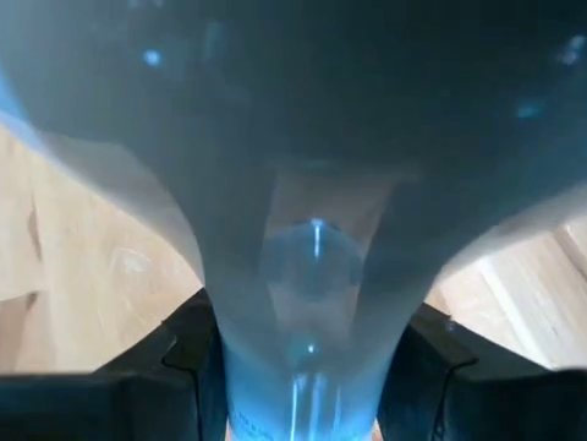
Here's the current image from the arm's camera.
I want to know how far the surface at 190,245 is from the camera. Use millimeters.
66 millimeters
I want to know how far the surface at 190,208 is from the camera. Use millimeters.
62 millimeters
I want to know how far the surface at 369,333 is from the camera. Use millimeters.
69 millimeters
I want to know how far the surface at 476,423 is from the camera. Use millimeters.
59 millimeters
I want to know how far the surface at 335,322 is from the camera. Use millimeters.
66 millimeters
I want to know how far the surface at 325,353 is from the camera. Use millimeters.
68 millimeters
